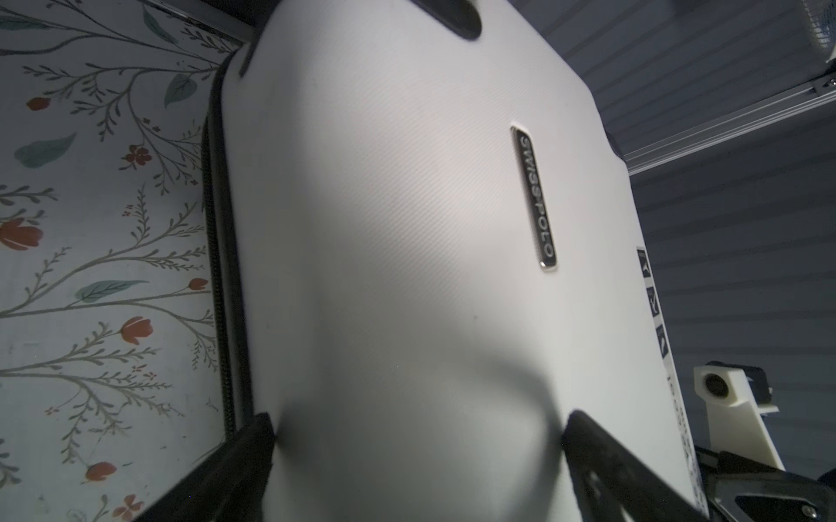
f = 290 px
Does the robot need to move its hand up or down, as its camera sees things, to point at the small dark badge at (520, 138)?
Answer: Up, in the camera frame.
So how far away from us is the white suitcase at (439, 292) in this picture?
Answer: Depth: 8 cm.
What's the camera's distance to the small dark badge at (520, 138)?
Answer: Somewhere near 13 cm.
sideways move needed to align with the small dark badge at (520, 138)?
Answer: Around 5 cm right.
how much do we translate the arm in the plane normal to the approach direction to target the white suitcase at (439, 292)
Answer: Slide 1 cm right and 4 cm up.
